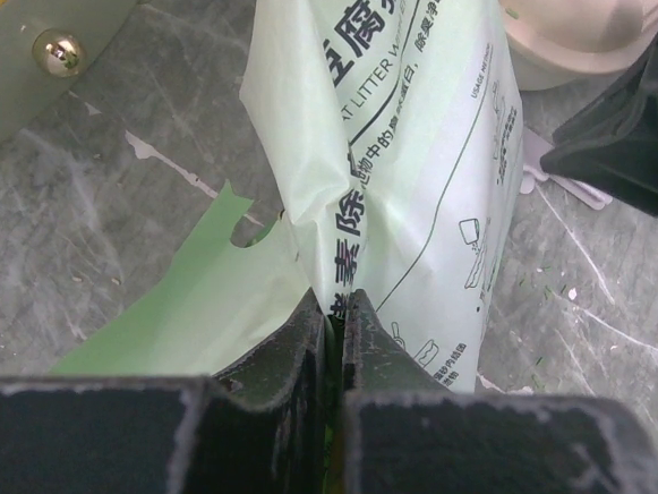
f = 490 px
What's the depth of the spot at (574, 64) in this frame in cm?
26.0 centimetres

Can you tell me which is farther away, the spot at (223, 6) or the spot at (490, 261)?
the spot at (223, 6)

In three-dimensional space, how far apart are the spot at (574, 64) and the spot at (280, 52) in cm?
21.3 centimetres

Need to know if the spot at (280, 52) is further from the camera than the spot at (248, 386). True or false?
true

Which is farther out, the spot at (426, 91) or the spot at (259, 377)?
the spot at (426, 91)

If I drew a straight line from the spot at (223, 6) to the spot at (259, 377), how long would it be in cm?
30.9 centimetres

